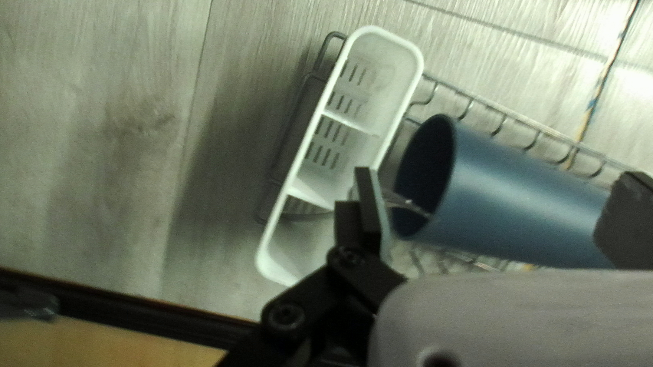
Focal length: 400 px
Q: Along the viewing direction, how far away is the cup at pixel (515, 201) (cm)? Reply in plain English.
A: Looking through the camera, the cup at pixel (515, 201) is about 26.0 cm away.
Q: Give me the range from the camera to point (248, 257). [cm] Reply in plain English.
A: Point (248, 257) lies at roughly 35.8 cm from the camera.
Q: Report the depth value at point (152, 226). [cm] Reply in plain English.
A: Along the camera's viewing axis, point (152, 226) is 34.7 cm out.
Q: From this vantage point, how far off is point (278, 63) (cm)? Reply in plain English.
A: In camera coordinates, point (278, 63) has a depth of 32.1 cm.
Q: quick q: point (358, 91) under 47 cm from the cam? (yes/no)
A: yes
